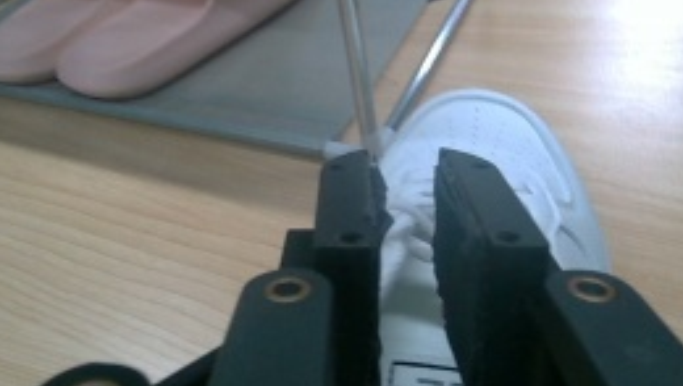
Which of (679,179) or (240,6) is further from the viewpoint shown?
(240,6)

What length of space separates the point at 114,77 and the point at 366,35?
18.2 cm

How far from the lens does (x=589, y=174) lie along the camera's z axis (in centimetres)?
29.7

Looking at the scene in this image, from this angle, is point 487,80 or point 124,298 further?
point 487,80

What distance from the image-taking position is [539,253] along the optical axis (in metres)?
0.076

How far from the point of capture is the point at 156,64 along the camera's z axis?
1.317ft

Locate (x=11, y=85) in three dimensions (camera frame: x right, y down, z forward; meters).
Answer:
(-0.254, -0.084, 0.442)

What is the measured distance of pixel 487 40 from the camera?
39.7 centimetres

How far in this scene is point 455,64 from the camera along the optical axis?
1.257 feet

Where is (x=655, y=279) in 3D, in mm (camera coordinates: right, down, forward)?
(139, 38, 249)

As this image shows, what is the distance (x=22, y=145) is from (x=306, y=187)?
0.217 m

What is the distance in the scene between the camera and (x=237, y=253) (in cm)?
30.0

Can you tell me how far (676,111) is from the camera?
0.319m

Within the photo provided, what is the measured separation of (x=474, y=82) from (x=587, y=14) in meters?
0.113

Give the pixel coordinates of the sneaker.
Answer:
(505, 148)

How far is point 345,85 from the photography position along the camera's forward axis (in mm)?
383

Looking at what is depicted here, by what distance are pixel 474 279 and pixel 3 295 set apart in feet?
0.987
